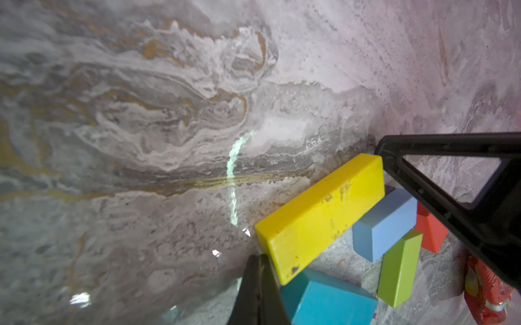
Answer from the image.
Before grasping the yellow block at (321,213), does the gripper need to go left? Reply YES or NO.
NO

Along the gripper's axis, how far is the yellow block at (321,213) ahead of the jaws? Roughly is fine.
0.01 meters more.

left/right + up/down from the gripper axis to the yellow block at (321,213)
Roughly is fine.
It's 0.03 meters to the right and 0.02 meters up.

